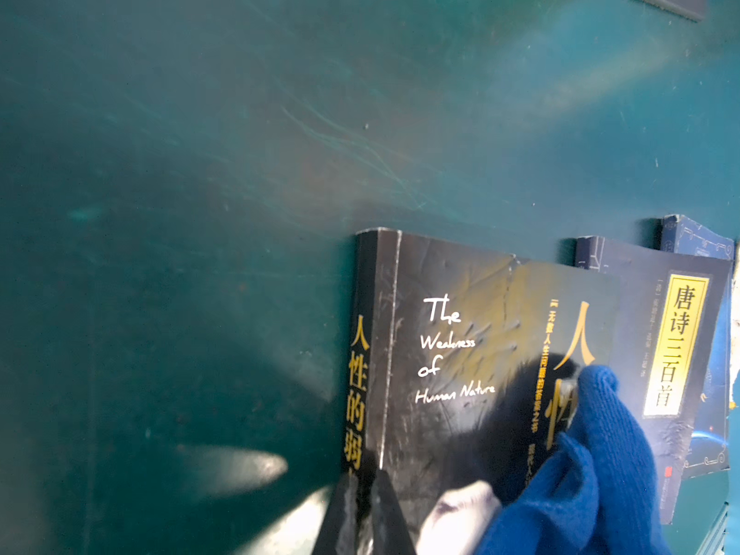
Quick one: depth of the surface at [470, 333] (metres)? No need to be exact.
0.11 m
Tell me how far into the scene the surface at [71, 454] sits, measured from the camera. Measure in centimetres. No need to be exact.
6 cm
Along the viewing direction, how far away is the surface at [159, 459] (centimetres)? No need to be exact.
7 cm
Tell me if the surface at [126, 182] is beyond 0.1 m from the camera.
no
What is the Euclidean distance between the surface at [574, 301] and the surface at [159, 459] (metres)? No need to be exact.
0.16 m
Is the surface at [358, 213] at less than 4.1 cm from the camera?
no
